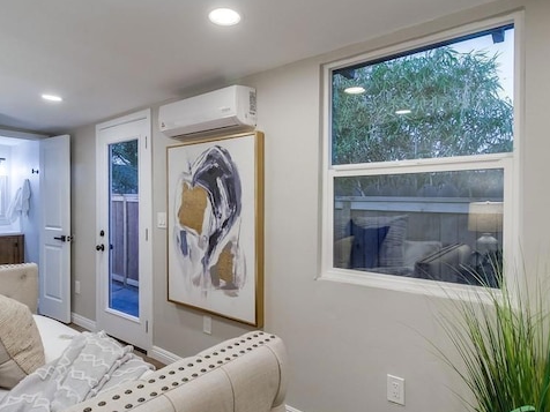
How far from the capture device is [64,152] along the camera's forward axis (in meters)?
3.80

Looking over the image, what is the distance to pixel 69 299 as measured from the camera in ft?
12.7

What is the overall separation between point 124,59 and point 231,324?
1.83 m

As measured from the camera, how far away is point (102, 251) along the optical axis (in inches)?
139

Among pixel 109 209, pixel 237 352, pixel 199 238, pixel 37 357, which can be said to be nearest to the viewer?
pixel 237 352

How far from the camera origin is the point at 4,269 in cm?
210

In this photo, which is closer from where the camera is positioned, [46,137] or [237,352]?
[237,352]

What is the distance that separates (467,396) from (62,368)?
167cm

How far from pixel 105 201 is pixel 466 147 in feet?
10.1

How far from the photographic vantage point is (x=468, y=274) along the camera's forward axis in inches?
71.6

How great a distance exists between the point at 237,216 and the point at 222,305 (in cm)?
62

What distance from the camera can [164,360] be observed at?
3.01 metres

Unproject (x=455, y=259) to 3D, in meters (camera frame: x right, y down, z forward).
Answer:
(0.84, 0.25, 1.85)

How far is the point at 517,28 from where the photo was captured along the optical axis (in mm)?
1649

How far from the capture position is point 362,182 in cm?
210

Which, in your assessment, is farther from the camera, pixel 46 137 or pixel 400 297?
pixel 46 137

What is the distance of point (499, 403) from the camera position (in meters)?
1.43

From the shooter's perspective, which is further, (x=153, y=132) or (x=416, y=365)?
(x=153, y=132)

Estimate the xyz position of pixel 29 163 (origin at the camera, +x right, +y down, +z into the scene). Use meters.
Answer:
(-3.03, -0.53, 4.32)

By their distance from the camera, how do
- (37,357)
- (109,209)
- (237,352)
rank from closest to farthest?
1. (237,352)
2. (37,357)
3. (109,209)

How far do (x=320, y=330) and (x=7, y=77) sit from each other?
2.56 metres

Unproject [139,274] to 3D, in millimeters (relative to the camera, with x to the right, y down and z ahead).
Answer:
(-1227, 613, 3245)

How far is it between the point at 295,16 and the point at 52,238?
3643 millimetres
